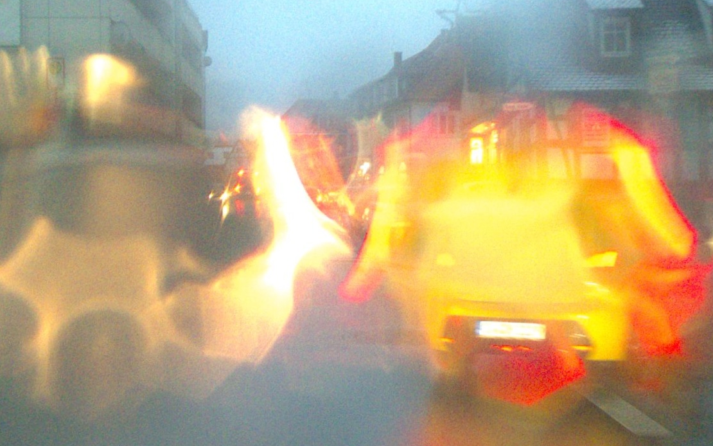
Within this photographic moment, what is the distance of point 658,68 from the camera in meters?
19.2

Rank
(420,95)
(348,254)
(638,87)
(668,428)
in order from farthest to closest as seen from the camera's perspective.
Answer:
(420,95)
(348,254)
(638,87)
(668,428)

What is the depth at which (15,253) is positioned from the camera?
1000 inches

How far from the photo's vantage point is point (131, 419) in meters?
6.97

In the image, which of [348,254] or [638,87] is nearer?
[638,87]

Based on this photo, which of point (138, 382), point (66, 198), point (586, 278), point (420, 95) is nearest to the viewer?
point (586, 278)

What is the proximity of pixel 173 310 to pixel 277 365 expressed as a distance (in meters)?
4.24

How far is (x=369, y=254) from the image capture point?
26.9 m

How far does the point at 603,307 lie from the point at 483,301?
0.87 metres

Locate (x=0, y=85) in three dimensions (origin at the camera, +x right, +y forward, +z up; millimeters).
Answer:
(-12269, 35346, 4491)

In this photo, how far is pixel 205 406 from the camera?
737 cm

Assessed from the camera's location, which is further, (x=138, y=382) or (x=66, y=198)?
(x=66, y=198)

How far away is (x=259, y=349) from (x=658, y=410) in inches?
143

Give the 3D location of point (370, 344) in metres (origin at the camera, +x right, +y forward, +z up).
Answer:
(0.14, 10.01, -1.10)

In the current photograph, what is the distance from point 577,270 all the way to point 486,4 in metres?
18.1

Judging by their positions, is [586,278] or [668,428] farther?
[586,278]

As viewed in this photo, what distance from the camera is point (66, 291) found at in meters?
30.5

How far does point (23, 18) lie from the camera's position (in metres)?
35.3

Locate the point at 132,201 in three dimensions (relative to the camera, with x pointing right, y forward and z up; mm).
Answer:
(-10493, 48219, 944)

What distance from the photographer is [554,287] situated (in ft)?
24.7

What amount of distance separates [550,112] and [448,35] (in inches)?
217

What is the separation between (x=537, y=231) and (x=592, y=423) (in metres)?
1.36

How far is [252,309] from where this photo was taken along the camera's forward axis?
13.3 meters
